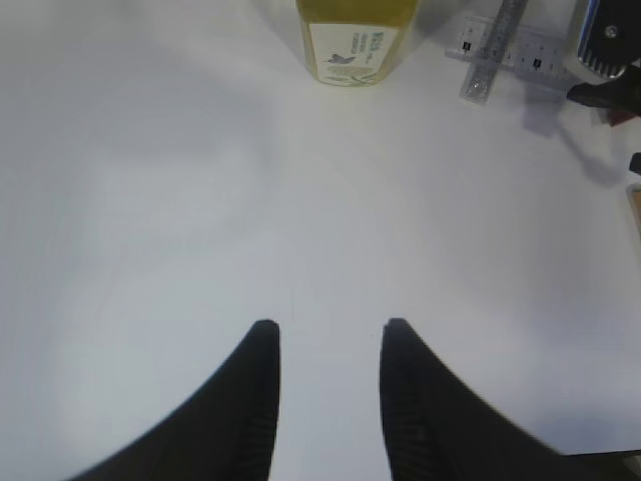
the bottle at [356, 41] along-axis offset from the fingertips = 175 mm
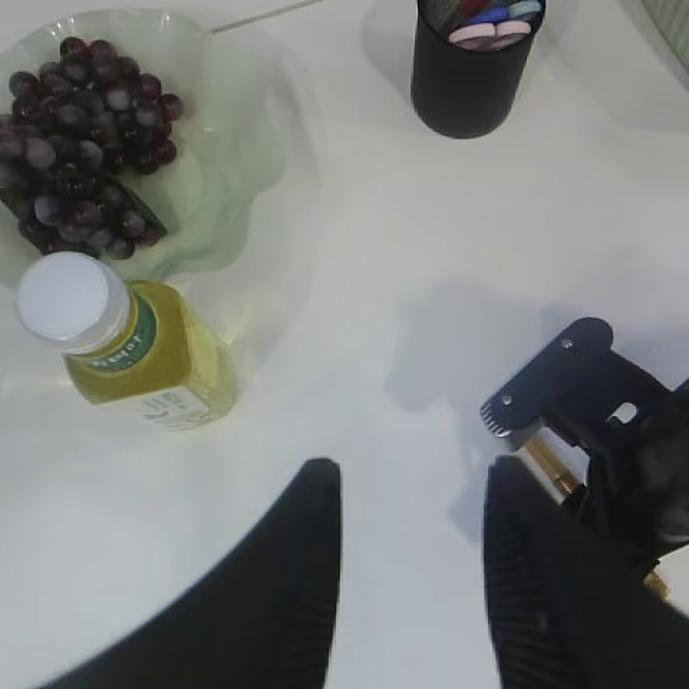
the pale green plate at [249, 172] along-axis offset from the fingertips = 404 mm
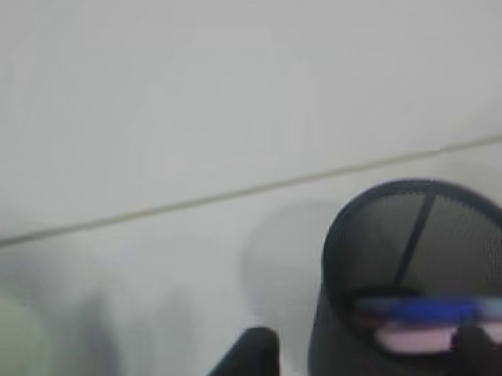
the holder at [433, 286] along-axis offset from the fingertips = 175 mm
